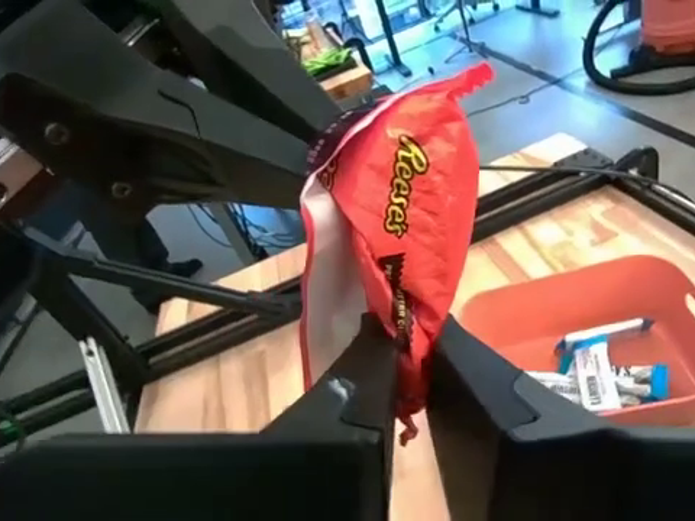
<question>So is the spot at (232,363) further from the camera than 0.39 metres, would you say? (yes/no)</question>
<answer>Yes</answer>
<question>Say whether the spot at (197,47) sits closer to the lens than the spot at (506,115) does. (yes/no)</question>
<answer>Yes</answer>
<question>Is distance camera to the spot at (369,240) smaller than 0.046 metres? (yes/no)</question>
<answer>No</answer>
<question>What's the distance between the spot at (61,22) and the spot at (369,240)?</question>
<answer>0.078 metres</answer>
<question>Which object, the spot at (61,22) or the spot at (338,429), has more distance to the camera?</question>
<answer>The spot at (61,22)</answer>
